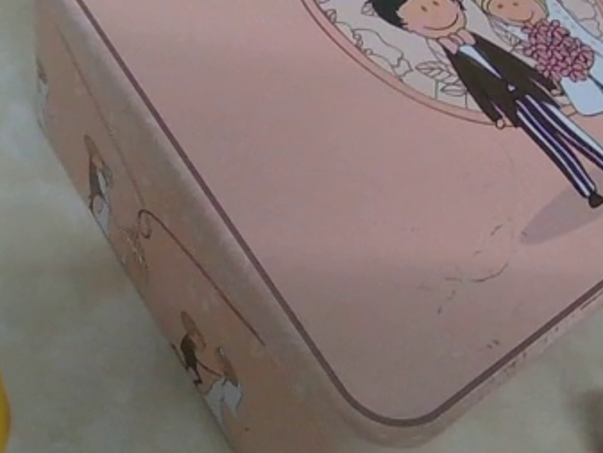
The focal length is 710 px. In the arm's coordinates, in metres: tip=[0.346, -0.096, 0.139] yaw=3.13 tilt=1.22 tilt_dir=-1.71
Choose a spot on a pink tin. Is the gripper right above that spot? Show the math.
Pink tin: at (326, 153)
Going straight down, the gripper lands: below the image
Gap right in the image ≈ 0.005 m
Gap up in the image ≈ 0.077 m
Image right, in the arm's axes = (cos(yaw), sin(yaw)) = (cos(3.13), sin(3.13)) = (-1.000, 0.012)
Image up, in the arm's axes = (-sin(yaw), cos(yaw)) = (-0.012, -1.000)
Move = gap right × image right + gap up × image up = 0.005 × (-1.000, 0.012) + 0.077 × (-0.012, -1.000) = (-0.006, -0.077) m
New position = tip + move = (0.346, -0.096) + (-0.006, -0.077) = (0.340, -0.173) m
Distance to move = √((-0.006)² + (-0.077)²) = 0.077 m
Lined up (within 0.02 m)? 0.077 ≥ 0.02, so no
